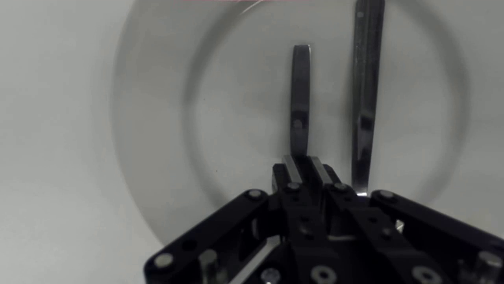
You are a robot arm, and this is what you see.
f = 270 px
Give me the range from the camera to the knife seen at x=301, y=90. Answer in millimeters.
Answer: 171 mm
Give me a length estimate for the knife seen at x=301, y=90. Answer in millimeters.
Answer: 70 mm
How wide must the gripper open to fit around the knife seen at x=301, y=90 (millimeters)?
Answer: 12 mm
